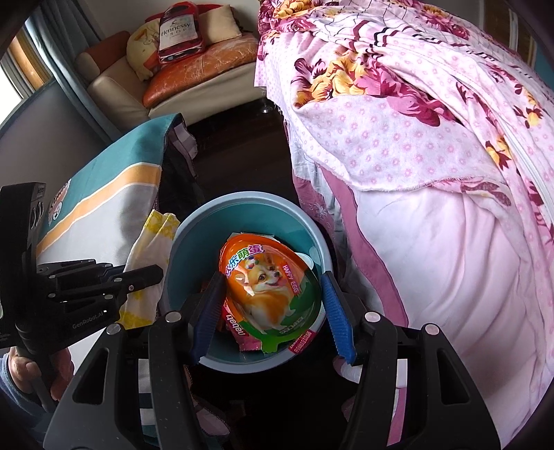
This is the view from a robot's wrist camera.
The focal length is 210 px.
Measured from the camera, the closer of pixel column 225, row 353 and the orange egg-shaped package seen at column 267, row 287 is the orange egg-shaped package seen at column 267, row 287.
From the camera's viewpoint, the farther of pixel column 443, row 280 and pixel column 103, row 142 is pixel column 103, row 142.
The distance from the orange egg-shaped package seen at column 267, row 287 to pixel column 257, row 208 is 21.3 cm.
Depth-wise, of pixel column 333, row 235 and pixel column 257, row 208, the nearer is pixel column 257, row 208.
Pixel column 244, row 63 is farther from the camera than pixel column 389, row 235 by 60.8 cm.
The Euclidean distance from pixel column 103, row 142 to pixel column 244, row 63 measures 83.1 cm.
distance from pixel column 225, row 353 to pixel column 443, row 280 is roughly 25.4 cm
